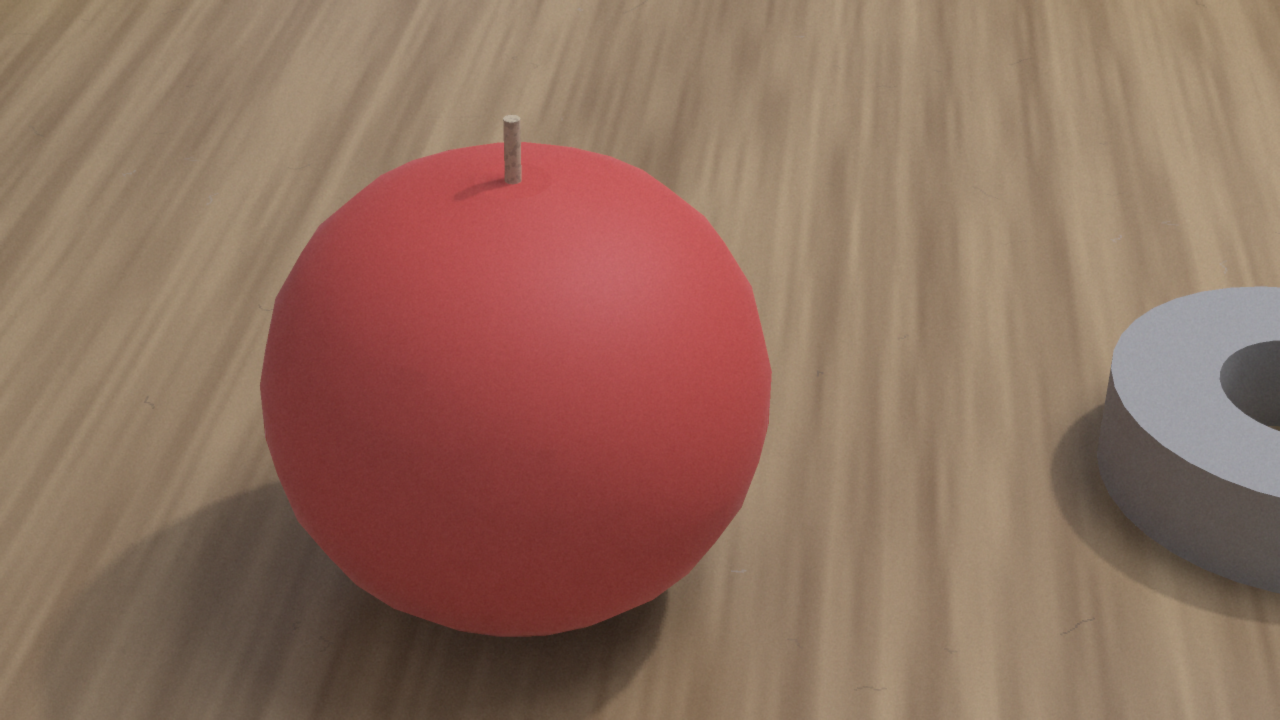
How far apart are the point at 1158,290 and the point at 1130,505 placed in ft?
0.264

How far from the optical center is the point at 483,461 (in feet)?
0.948

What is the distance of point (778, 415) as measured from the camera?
15.22 inches

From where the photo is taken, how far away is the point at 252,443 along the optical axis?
1.236ft

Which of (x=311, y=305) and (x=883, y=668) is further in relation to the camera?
(x=883, y=668)

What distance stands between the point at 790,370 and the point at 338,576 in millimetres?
102

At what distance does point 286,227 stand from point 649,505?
17.2 centimetres

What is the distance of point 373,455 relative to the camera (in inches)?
11.56

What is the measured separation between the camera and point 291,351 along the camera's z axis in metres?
0.304

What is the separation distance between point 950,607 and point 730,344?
0.067 meters

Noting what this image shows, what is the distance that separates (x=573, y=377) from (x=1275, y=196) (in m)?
0.232

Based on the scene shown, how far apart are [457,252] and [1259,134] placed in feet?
0.854

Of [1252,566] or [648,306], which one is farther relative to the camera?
[1252,566]

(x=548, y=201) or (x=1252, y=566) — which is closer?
(x=548, y=201)

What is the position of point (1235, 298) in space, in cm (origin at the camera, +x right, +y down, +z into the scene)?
(11.2, -1.2, 38.8)

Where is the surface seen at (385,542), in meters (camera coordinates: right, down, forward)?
(-0.037, 0.026, 0.300)

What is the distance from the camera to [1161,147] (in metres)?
0.481

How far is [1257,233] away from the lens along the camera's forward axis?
447 millimetres

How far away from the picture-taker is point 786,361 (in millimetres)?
402

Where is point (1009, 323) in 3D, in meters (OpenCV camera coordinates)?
(0.074, -0.007, 0.415)

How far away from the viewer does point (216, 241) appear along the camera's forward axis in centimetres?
43.8
